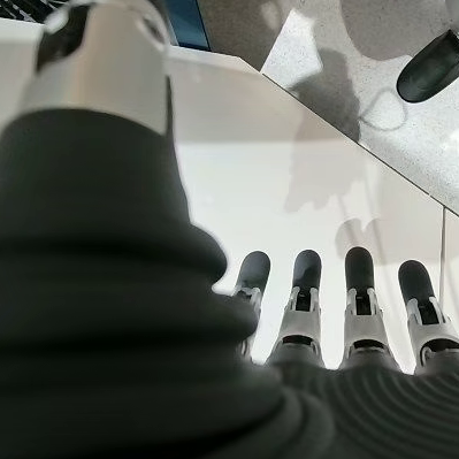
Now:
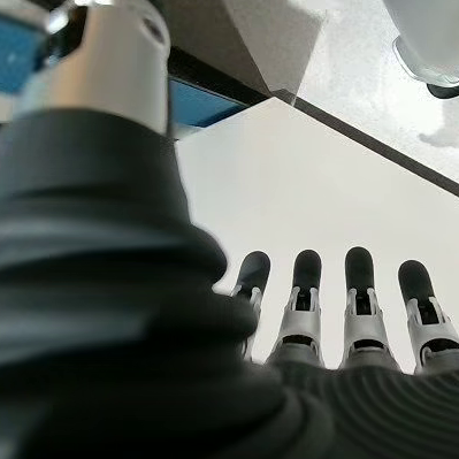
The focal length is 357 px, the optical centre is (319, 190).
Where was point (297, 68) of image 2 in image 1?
[266, 43]
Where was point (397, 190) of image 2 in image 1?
[349, 154]
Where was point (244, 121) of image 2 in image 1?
[204, 57]
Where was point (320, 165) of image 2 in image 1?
[275, 111]
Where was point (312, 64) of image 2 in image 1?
[283, 43]
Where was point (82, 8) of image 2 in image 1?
on the gripper
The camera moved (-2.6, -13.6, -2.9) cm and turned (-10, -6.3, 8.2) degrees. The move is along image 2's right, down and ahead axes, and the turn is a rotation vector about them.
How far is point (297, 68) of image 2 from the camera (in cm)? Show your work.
Match in image 1: (266, 43)
Lens distortion: small
With the camera's turn undone = (266, 43) rotated by (10, 6.3, -8.2) degrees = (276, -26)
Shift in y = -26 - 68 = -94 px
Pixels from centre = -26 - 190 = -216 px
Depth = (focal length * move down - pixels from centre * move ahead) / shift = (357 * (-13.6) - (-216) * (-2.9)) / (-94) = (-4855.2 - 626.4) / (-94) = -5481.6 / (-94) = 58.3 cm
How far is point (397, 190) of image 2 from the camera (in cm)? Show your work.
Match in image 1: (349, 154)
Lens distortion: small
With the camera's turn undone = (349, 154) rotated by (10, 6.3, -8.2) degrees = (380, 81)
Shift in y = 81 - 190 = -109 px
Pixels from centre = 81 - 190 = -109 px
Depth = (focal length * move down - pixels from centre * move ahead) / shift = (357 * (-13.6) - (-109) * (-2.9)) / (-109) = (-4855.2 - 316.1) / (-109) = -5171.3 / (-109) = 47.4 cm
